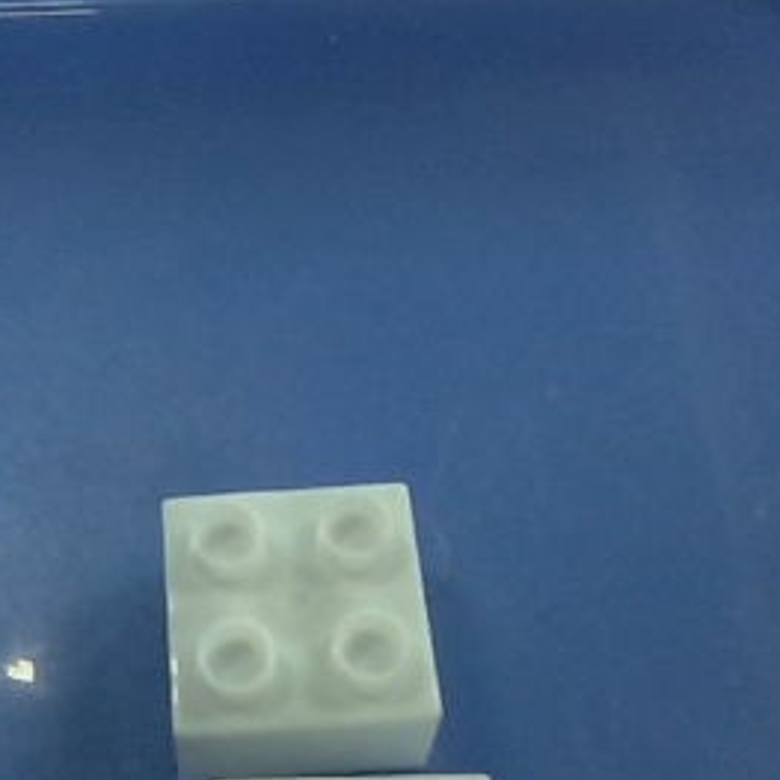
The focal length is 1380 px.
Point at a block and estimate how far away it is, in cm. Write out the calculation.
Position in the image: (292, 588)
Edge pixels: (170, 640), (425, 625)
Apparent size = √((425 − 170)² + (640 − 625)²) = 255 px
True size ≈ 3.1 cm
Depth = focal length × true size ÷ apparent size = 1380 × 3.1 ÷ 255 = 16.8 cm
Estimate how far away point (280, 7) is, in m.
0.256
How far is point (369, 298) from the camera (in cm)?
22.0
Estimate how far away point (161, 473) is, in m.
0.203
